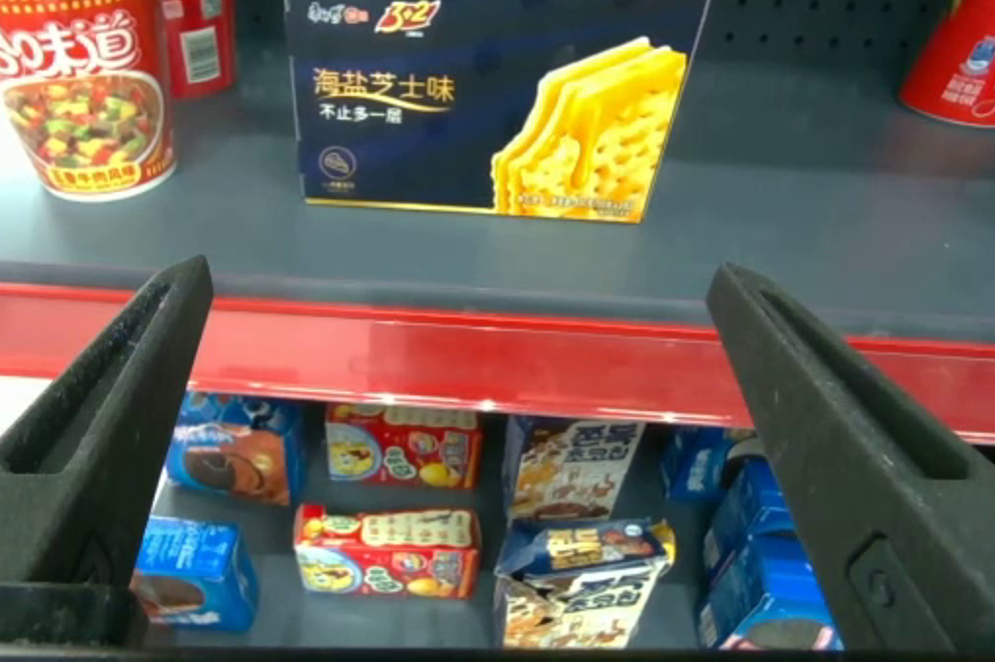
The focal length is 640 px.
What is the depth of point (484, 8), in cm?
23.0
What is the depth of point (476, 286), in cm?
24.2
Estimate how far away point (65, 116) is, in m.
0.263
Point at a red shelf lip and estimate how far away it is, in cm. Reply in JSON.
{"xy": [615, 369], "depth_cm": 23.7}
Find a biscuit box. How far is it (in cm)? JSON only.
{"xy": [490, 67], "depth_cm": 24.4}
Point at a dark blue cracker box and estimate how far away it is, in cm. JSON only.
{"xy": [764, 612], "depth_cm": 44.6}
